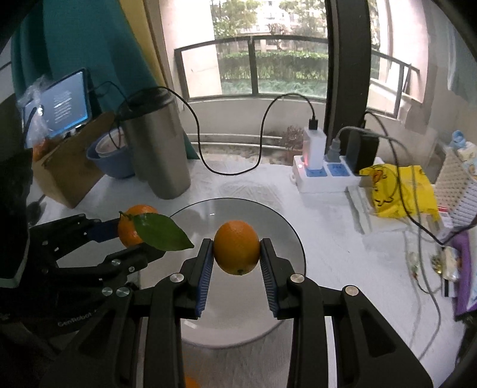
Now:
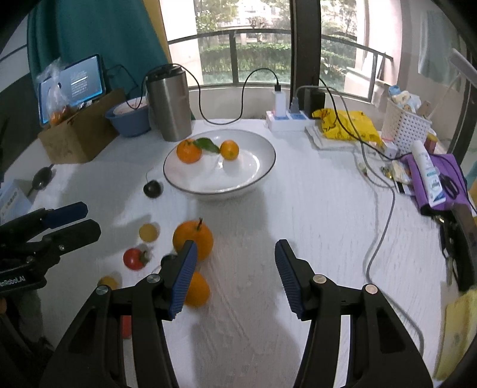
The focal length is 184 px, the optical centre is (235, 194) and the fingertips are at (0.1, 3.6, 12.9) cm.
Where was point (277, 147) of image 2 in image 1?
[306, 229]
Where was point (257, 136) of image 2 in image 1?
[278, 217]
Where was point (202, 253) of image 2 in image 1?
out of view
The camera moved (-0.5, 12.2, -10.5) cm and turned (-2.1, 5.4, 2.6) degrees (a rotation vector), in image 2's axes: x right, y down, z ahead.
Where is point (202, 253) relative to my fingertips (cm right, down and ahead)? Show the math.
Same point in image 1: out of view, so can't triangulate
Estimated depth ≈ 17.4 cm
Right of the camera ≈ -3.3 cm
Down from the camera ≈ 5.8 cm
Offset = (right, down, depth) − fingertips = (-3.3, 5.8, 17.4) − (0.1, 3.6, 12.9) = (-3.4, 2.2, 4.5) cm
Would closing now pinch that exact spot? no
